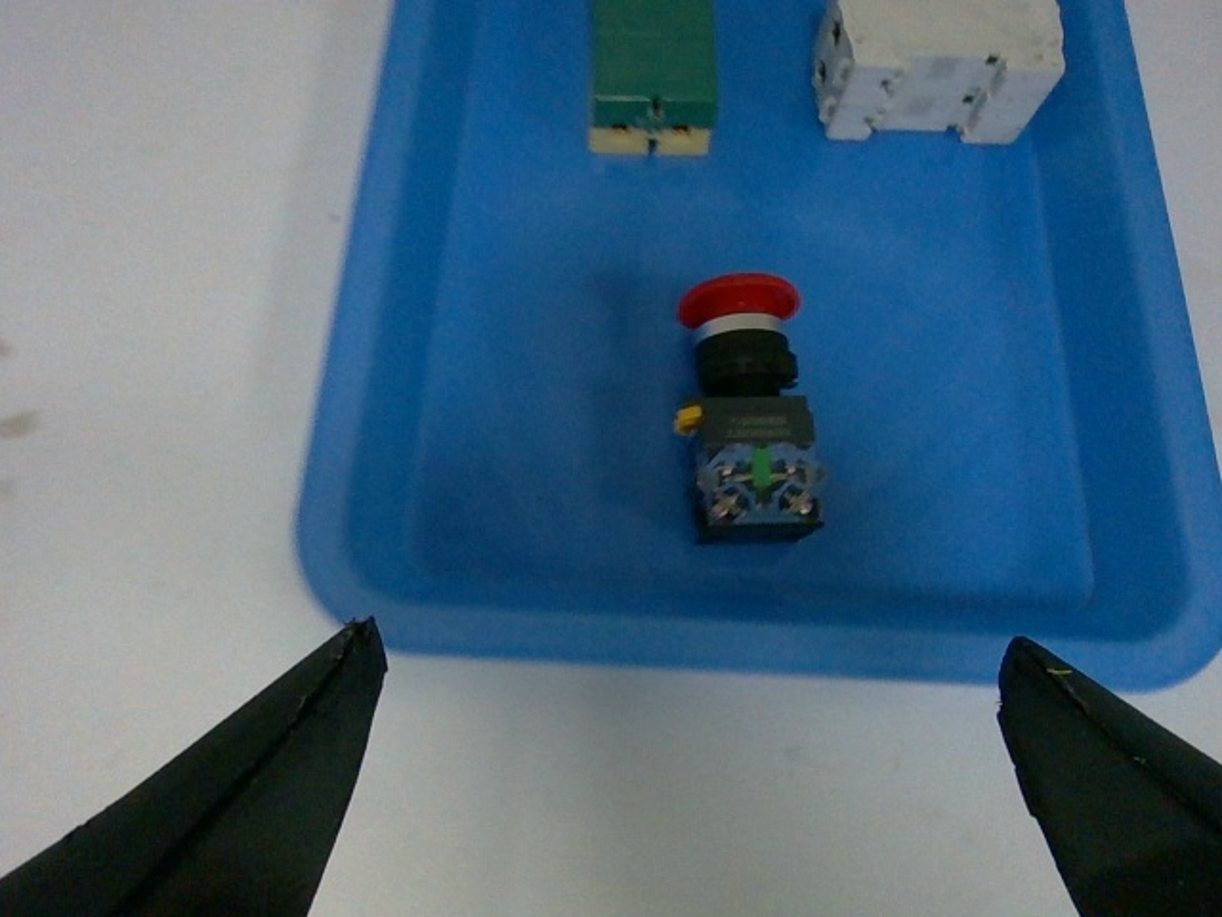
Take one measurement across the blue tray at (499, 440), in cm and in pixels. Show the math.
Physical span ≈ 26.2 cm
Opposite edges: (331, 345), (1192, 345)
Span in pixels = 1192 - 331 = 861 px
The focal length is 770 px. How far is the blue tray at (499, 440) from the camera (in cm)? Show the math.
Depth = focal length * physical span / span in pixels = 770 * 26.2 / 861 = 23.4 cm
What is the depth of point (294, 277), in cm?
26.9
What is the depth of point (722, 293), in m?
0.229
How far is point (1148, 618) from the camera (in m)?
0.215
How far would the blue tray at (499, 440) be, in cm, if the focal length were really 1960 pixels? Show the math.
Depth = focal length * physical span / span in pixels = 1960 * 26.2 / 861 = 59.6 cm
